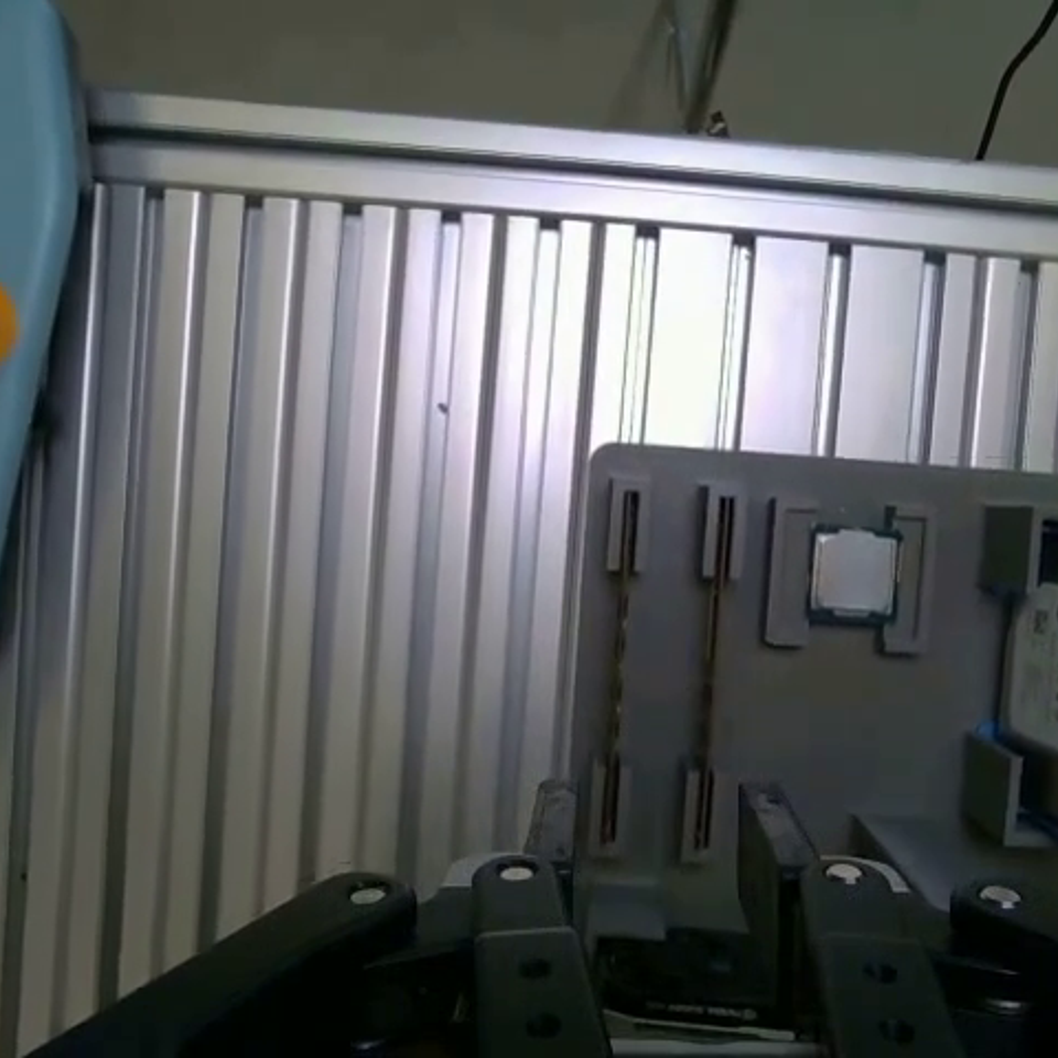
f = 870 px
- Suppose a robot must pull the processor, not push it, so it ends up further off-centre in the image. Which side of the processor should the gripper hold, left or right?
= right
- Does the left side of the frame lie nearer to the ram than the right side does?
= no
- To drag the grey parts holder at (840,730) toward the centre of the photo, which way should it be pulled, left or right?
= left
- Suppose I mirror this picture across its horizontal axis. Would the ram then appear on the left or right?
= right
